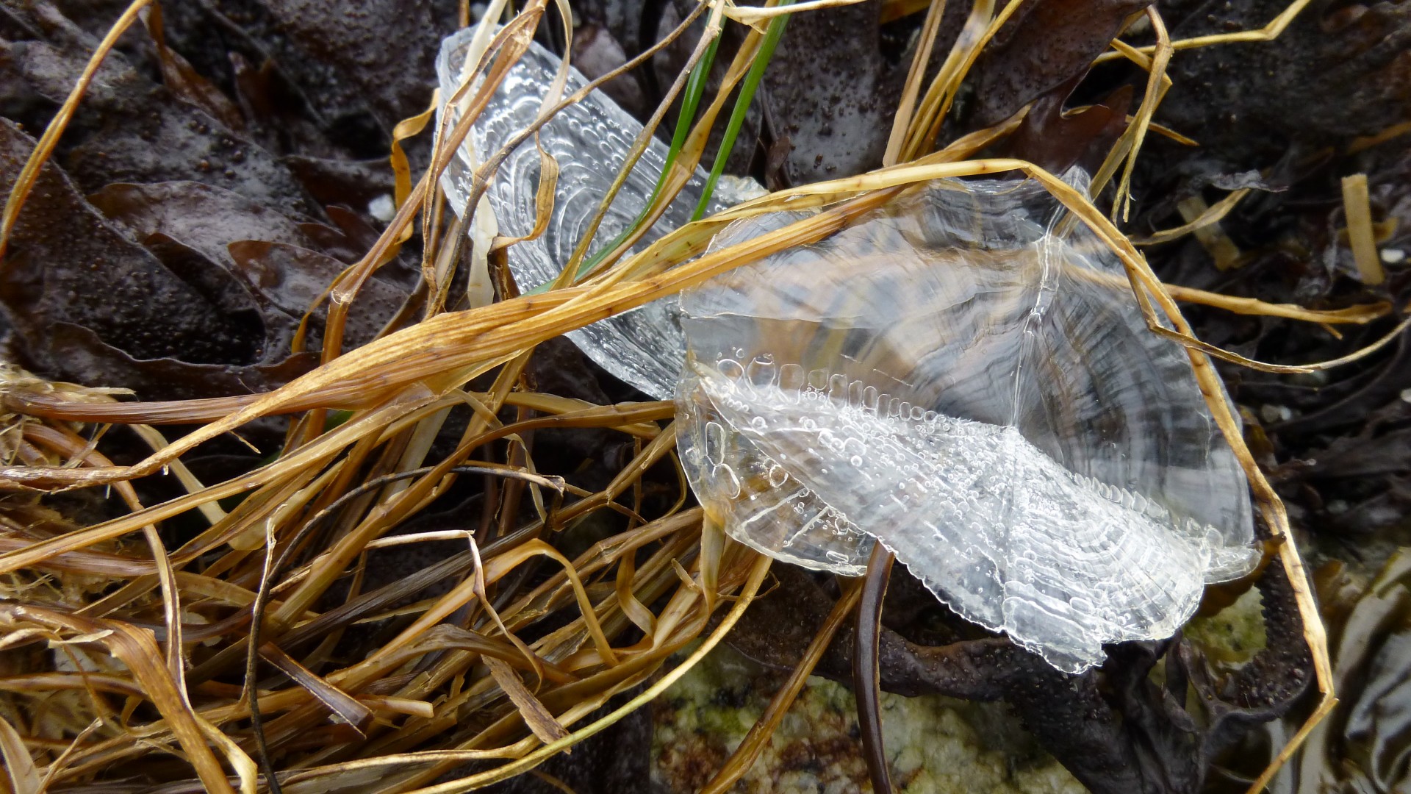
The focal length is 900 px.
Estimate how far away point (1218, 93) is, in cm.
10.0
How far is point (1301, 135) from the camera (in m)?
0.10
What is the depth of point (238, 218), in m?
0.09
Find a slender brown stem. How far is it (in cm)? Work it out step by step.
Location: (869, 667)
Edge pixels: (872, 789), (875, 545)
Apparent span = sqrt((875 - 872)**2 + (789 - 545)**2) = 244 px
True span ~ 2.0 cm
Distance from the camera = focal length * true span / apparent span = 900 * 2.0 / 244 = 7.4 cm
